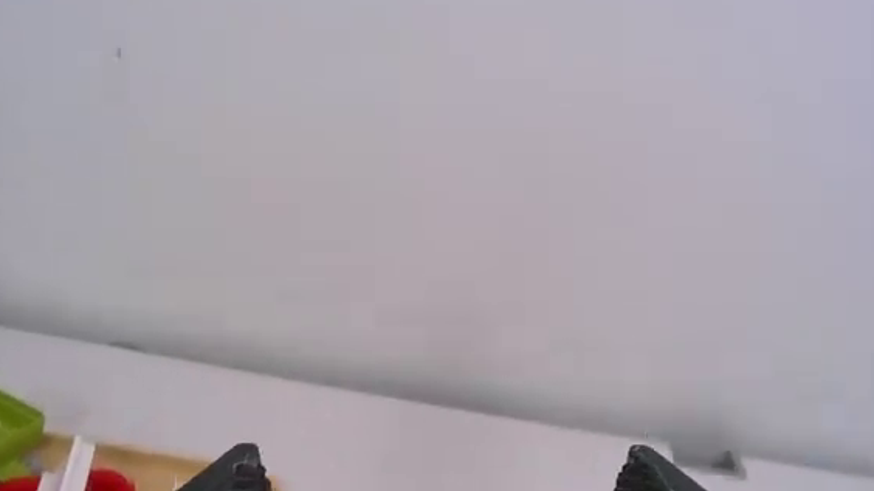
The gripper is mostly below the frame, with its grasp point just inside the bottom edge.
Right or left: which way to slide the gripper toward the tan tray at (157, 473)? Left.
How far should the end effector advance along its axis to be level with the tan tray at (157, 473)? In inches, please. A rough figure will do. 11 in.
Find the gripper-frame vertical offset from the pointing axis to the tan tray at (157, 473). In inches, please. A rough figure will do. Down 11 in.
